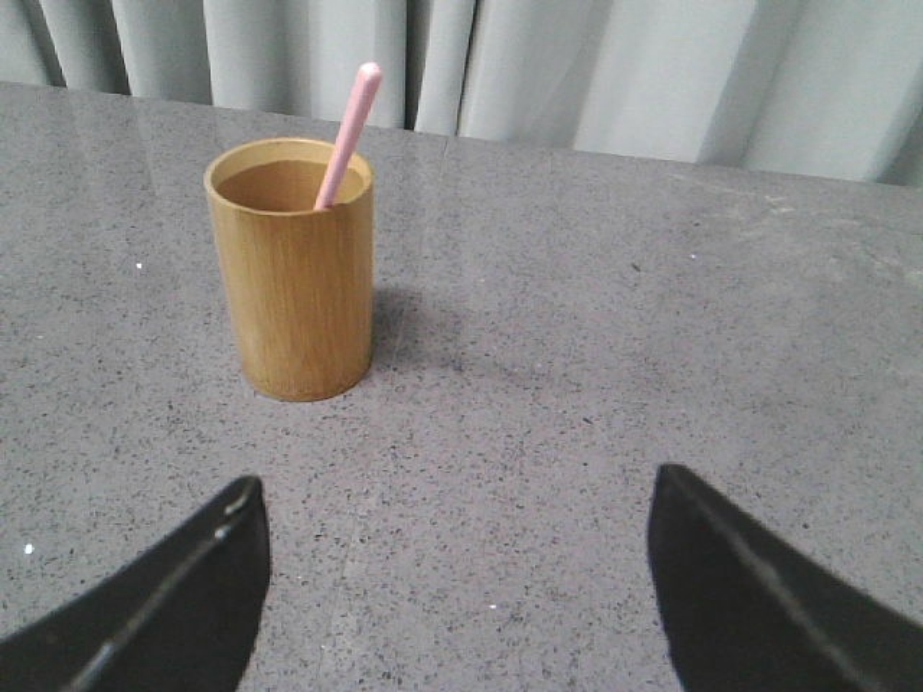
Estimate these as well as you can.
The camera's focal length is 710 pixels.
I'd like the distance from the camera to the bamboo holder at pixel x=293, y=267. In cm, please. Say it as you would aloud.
thirty-five centimetres
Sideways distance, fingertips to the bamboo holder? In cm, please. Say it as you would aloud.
left eight centimetres
